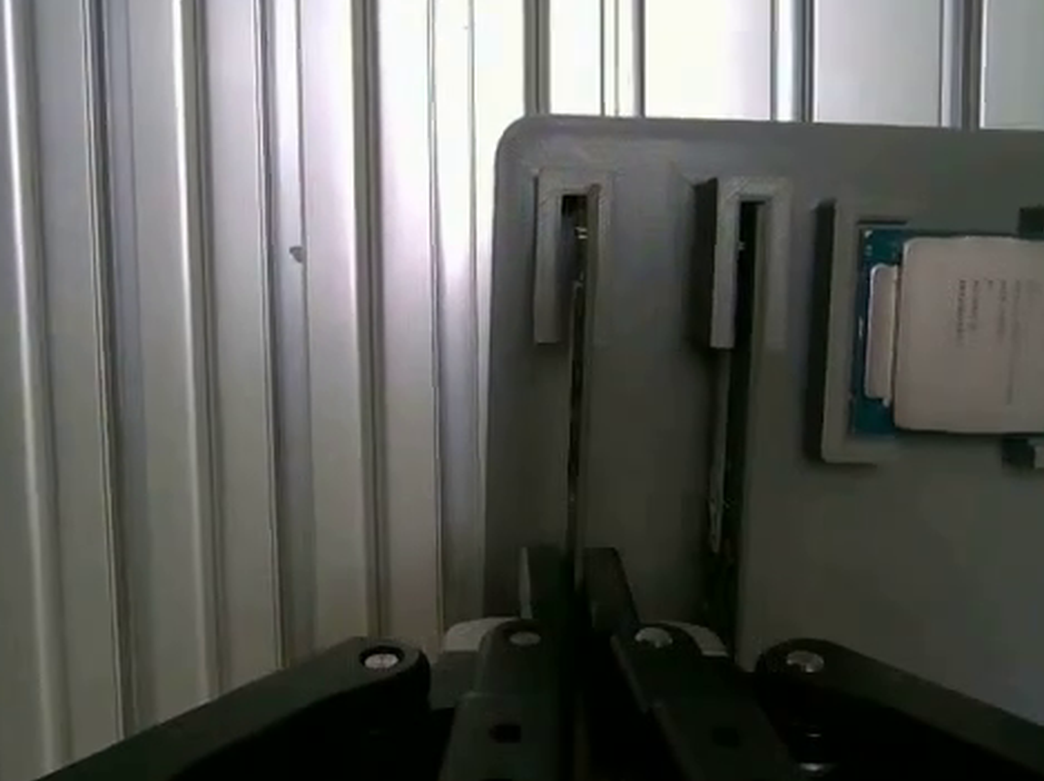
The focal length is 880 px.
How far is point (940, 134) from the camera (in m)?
0.20
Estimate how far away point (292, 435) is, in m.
0.21
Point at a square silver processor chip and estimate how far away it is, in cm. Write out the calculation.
Pixel: (985, 305)
Edge pixels: (979, 431), (990, 236)
Size in pixels = √((990 − 979)² + (431 − 236)²) = 195 px
True size ≈ 4.2 cm
Distance = focal length × true size ÷ size in pixels = 880 × 4.2 ÷ 195 = 19.0 cm
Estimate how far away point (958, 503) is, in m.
0.20
